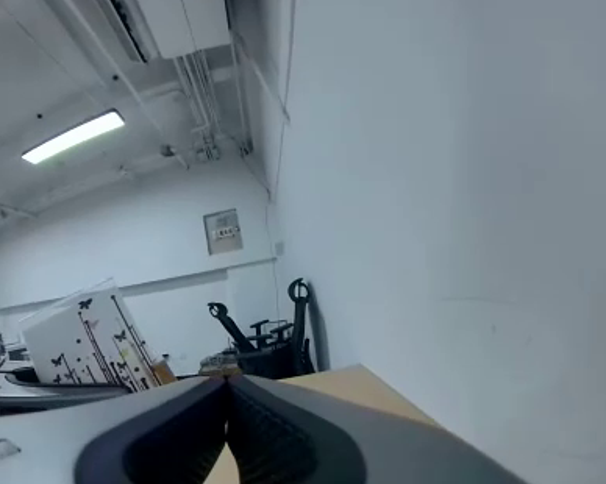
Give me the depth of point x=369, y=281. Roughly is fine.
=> 84 centimeters
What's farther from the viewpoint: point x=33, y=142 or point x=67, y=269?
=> point x=67, y=269
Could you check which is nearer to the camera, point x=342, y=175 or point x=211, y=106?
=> point x=342, y=175
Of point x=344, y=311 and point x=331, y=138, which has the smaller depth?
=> point x=331, y=138
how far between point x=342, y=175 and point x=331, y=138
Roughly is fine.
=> 15 centimeters
